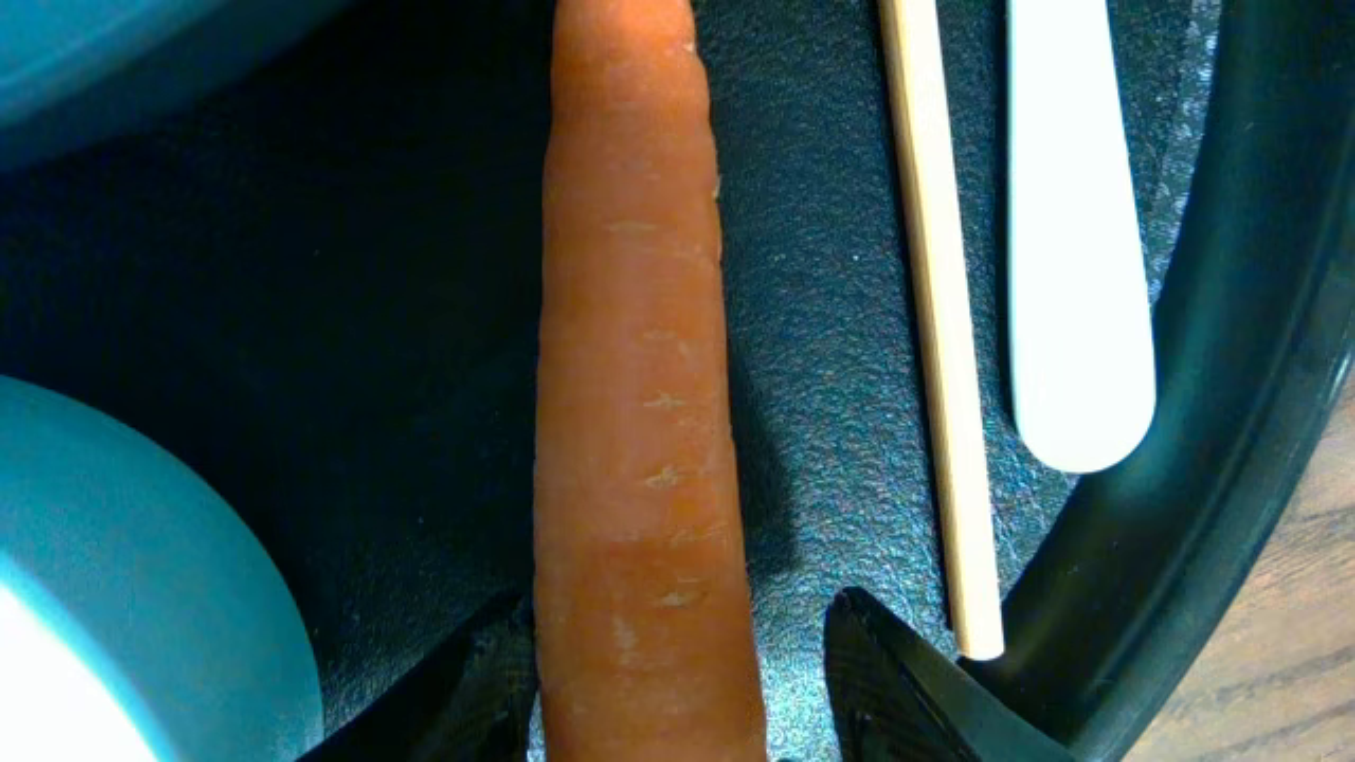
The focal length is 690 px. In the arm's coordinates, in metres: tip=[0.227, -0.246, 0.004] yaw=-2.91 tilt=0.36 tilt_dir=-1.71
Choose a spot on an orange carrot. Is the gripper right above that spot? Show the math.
Orange carrot: pixel (651, 697)
Where the gripper would land: (676, 624)
Error right in the image ≈ -0.006 m
Error up in the image ≈ 0.002 m
Image right, in the arm's axes = (cos(yaw), sin(yaw)) = (cos(-2.91), sin(-2.91)) = (-0.973, -0.230)
Image up, in the arm's axes = (-sin(yaw), cos(yaw)) = (0.230, -0.973)
Move = error right × image right + error up × image up = -0.006 × (-0.973, -0.230) + 0.002 × (0.230, -0.973) = (0.006, -0.001) m
Goal = tip + move = (0.227, -0.246) + (0.006, -0.001) = (0.233, -0.247) m
Distance to move = √(0.006² + (-0.001)²) = 0.006 m
Lined up (within 0.02 m)? 0.006 < 0.02, so yes
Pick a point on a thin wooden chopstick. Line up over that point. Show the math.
Thin wooden chopstick: pixel (970, 602)
Where the gripper would land: (676, 624)
Error right in the image ≈ 0.048 m
Error up in the image ≈ -0.003 m
Image right, in the arm's axes = (cos(yaw), sin(yaw)) = (cos(-2.91), sin(-2.91)) = (-0.973, -0.230)
Image up, in the arm's axes = (-sin(yaw), cos(yaw)) = (0.230, -0.973)
Move = error right × image right + error up × image up = 0.048 × (-0.973, -0.230) + (-0.003) × (0.230, -0.973) = (-0.047, -0.008) m
Goal = tip + move = (0.227, -0.246) + (-0.047, -0.008) = (0.180, -0.254) m
Distance to move = √((-0.047)² + (-0.008)²) = 0.048 m
Already lined up (within 0.02 m)? 0.048 ≥ 0.02, so no
